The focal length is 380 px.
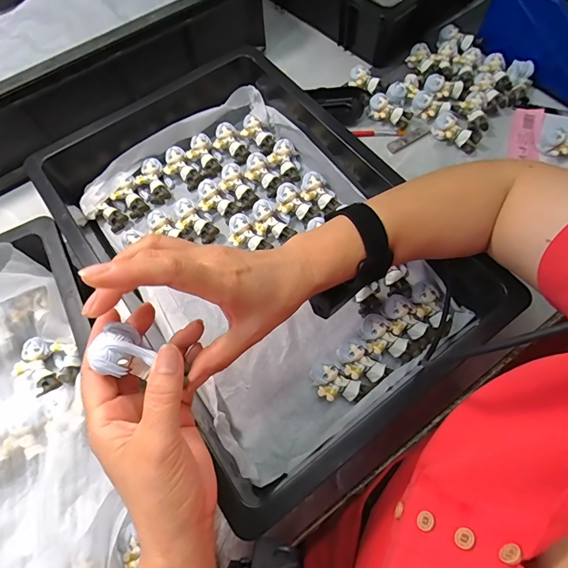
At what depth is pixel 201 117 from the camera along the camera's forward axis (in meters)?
0.49

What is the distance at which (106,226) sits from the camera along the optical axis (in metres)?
0.47

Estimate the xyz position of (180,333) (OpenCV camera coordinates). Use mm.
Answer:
(-73, 34, 263)

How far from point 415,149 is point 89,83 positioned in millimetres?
423

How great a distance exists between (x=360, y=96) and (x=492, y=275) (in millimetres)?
317

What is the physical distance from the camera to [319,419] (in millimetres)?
373

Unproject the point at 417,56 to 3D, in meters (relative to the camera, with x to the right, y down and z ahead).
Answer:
(0.182, -0.311, 0.512)

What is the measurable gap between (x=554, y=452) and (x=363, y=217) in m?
0.20

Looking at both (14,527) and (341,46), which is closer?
(14,527)

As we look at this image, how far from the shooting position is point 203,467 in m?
0.24

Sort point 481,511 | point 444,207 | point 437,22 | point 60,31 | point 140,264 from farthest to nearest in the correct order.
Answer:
point 60,31
point 437,22
point 444,207
point 481,511
point 140,264

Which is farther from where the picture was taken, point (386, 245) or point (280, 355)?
point (280, 355)

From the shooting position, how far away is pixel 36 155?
410mm

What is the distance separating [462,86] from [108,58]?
45.0 cm

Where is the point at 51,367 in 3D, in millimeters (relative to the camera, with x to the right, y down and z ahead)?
(-244, 88, 394)

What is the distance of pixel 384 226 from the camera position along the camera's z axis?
0.31m

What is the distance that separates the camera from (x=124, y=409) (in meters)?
0.23

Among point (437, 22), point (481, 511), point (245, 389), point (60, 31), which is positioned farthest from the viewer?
point (60, 31)

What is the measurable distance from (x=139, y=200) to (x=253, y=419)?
300mm

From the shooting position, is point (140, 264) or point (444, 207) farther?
point (444, 207)

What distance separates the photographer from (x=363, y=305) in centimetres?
41.4

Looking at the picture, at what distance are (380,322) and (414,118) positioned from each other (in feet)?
0.98

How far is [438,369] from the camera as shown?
1.088 ft
